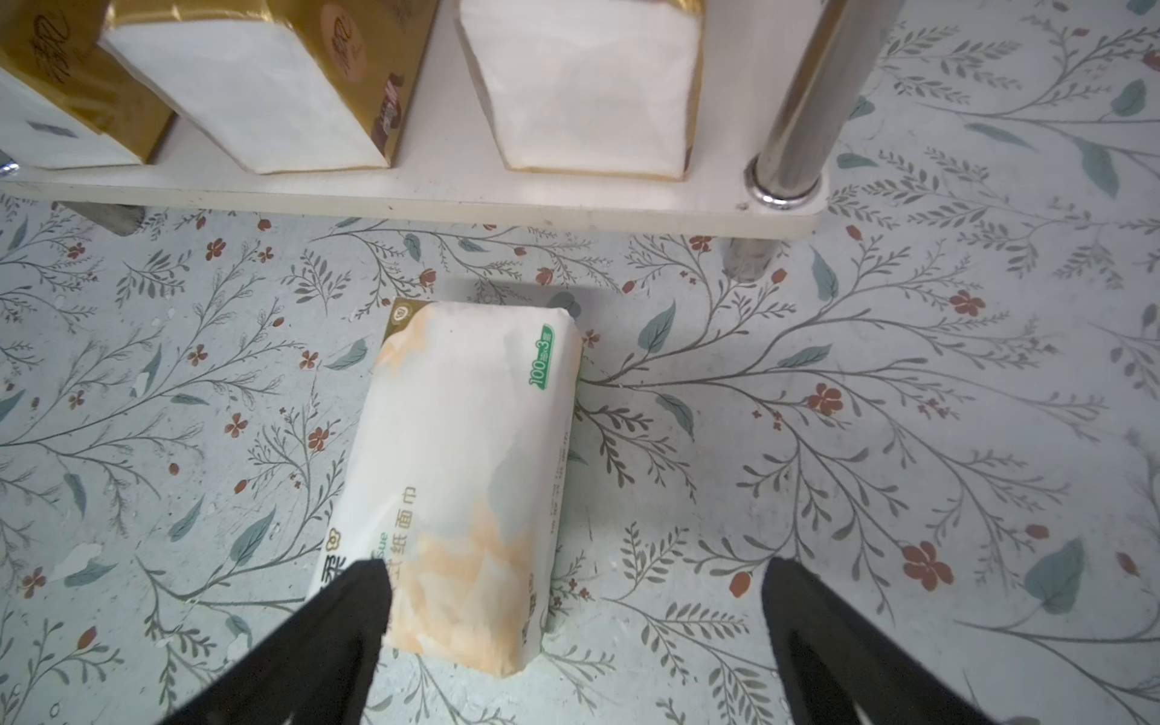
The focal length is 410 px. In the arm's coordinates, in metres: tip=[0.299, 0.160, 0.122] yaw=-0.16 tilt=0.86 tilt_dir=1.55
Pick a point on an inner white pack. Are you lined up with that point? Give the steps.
Inner white pack: at (449, 502)
Where the gripper would land if lowered vertically: (613, 559)
Offset right in the image: about -0.059 m
Offset up in the image: about 0.021 m
Image right, in the arm's axes = (cos(yaw), sin(yaw)) = (cos(-0.16), sin(-0.16)) = (0.987, -0.159)
Image up, in the arm's axes = (-sin(yaw), cos(yaw)) = (0.159, 0.987)
Move = offset right * image right + offset up * image up = -0.059 * (0.987, -0.159) + 0.021 * (0.159, 0.987) = (-0.055, 0.030) m
Goal = tip + move = (0.299, 0.160) + (-0.055, 0.030) = (0.244, 0.190) m
Distance to move = sqrt((-0.055)^2 + 0.030^2) = 0.063 m
Lined up (within 0.02 m)? 0.063 >= 0.02, so no
